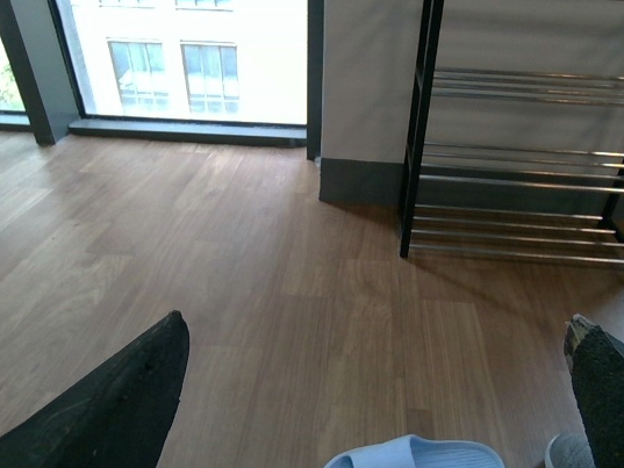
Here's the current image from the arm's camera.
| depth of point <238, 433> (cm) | 63.5 |
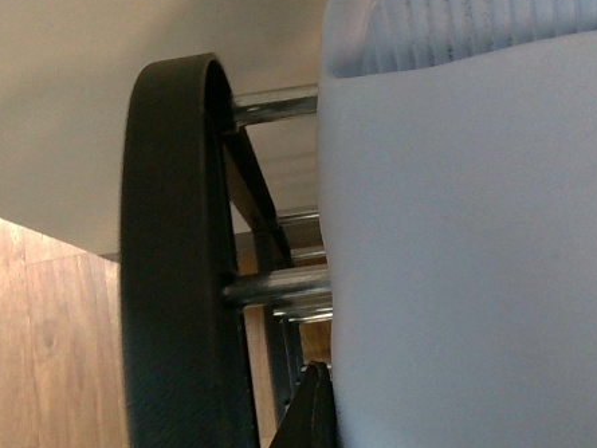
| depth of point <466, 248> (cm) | 7.7 |
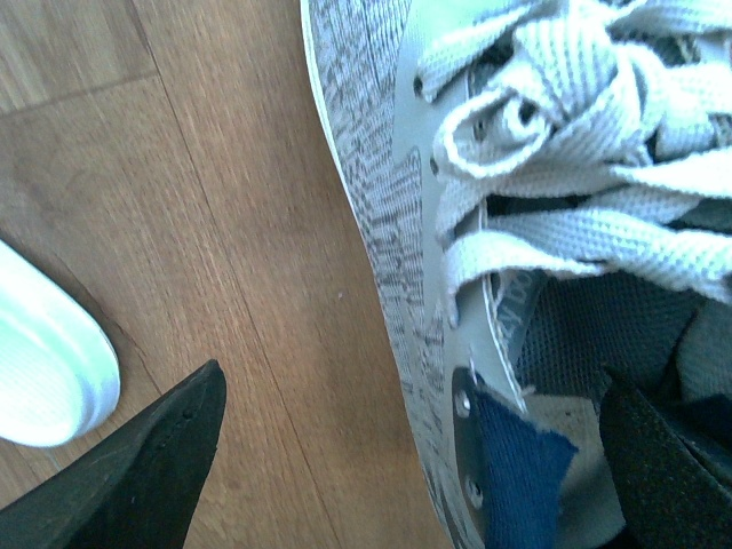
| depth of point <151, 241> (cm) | 18.1 |
